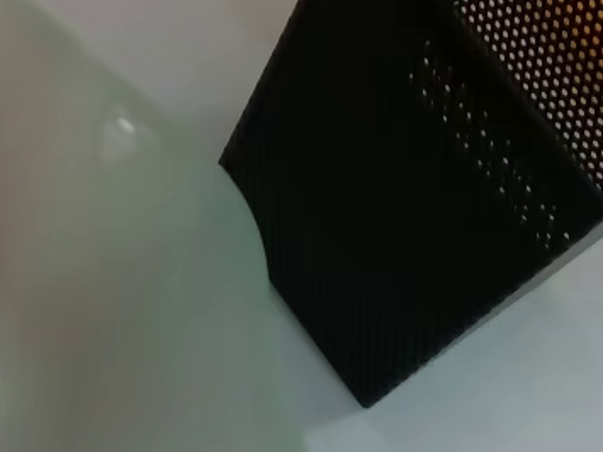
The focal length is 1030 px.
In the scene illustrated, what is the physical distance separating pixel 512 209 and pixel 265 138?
0.068 metres

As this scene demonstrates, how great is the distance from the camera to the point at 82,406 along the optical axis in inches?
8.59

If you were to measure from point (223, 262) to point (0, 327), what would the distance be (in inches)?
2.08

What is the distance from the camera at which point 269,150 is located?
23.7 cm

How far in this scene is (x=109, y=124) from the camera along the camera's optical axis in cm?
22.0

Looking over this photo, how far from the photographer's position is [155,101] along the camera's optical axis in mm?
284

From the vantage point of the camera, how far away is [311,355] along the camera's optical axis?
0.860ft

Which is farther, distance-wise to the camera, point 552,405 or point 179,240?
point 552,405

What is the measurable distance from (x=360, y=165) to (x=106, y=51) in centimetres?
10.4

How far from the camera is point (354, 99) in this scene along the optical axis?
0.208 meters

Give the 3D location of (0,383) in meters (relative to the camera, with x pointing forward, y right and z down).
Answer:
(0.225, -0.066, 0.034)

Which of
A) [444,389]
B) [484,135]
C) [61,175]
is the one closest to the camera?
[484,135]

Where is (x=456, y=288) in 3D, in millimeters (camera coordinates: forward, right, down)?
(211, 31, 13)

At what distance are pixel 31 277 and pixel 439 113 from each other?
95 mm

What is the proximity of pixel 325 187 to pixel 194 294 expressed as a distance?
3.8 cm

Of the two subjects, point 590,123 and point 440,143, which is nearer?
point 440,143

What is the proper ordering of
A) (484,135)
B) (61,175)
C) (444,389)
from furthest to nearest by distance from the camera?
(444,389) > (61,175) > (484,135)

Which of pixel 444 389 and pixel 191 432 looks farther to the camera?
pixel 444 389

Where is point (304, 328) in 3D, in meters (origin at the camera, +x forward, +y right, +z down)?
(0.262, 0.001, 0.026)

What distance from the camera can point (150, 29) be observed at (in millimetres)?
295

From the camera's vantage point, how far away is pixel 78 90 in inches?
8.67

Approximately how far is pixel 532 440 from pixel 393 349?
6.1cm

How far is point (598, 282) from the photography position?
0.308 m
